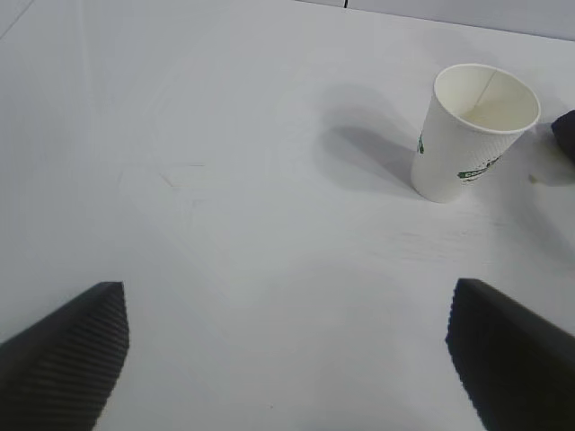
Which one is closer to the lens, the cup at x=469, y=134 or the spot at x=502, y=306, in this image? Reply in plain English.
From the camera's viewpoint, the closer of the cup at x=469, y=134 and the spot at x=502, y=306 is the spot at x=502, y=306.
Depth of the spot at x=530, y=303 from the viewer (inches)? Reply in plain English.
The spot at x=530, y=303 has a depth from the camera of 16.4in.
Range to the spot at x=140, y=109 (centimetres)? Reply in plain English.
The range from the camera to the spot at x=140, y=109 is 52.0cm.
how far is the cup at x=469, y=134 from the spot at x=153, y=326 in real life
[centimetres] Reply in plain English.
From the spot at x=153, y=326 to the cup at x=469, y=134 it is 29.9cm.
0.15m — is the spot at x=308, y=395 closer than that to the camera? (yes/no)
No.
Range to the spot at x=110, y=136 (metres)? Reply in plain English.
Measured from the camera, the spot at x=110, y=136 is 0.490m away.
